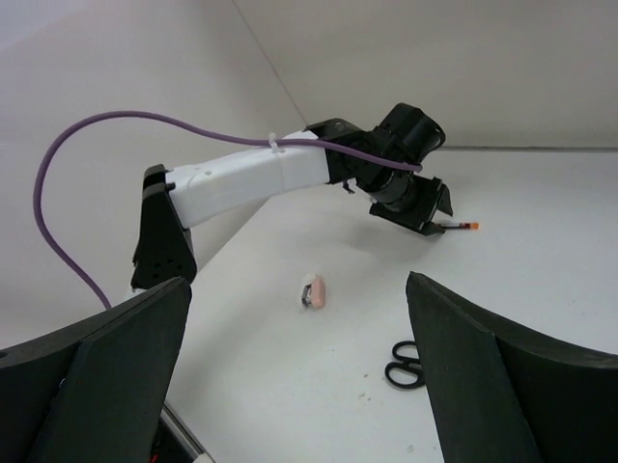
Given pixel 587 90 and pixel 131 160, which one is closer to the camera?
pixel 587 90

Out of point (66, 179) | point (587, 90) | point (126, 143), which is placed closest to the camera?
point (587, 90)

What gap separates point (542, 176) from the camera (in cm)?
61.8

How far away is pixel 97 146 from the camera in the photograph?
763 millimetres

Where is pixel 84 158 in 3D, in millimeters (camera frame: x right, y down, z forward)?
(-451, -151, 752)

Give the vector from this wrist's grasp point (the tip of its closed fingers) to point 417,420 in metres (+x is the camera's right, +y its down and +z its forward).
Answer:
(0.129, 0.197, 0.290)

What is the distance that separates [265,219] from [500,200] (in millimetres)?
526

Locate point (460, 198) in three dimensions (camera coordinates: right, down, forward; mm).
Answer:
(263, -64, 671)

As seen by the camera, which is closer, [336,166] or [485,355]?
[485,355]

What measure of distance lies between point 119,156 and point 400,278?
24.38 inches

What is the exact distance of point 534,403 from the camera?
64 mm

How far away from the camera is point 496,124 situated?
70.9cm

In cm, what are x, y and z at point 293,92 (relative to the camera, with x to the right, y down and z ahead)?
(-4.8, -38.0, 101.6)

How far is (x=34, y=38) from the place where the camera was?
2.218ft

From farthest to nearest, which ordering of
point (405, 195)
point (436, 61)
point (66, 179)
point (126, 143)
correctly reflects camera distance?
point (126, 143), point (66, 179), point (436, 61), point (405, 195)

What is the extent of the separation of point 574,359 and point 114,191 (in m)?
0.870

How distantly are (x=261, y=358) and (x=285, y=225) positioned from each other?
338mm

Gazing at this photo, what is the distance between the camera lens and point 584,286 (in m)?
0.459

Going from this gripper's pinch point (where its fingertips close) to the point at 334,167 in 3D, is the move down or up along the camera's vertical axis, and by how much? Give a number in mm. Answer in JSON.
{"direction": "up", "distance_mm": 103}

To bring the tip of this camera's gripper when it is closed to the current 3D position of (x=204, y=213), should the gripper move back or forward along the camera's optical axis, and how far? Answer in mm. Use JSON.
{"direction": "forward", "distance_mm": 289}

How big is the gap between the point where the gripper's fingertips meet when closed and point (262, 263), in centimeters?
66.5

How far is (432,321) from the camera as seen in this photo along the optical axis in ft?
0.386

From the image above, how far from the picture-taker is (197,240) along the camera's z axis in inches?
36.52

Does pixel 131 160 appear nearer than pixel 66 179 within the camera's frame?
No

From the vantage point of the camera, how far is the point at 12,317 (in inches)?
28.05

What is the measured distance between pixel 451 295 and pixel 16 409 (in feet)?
0.350

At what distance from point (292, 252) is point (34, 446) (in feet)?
2.361
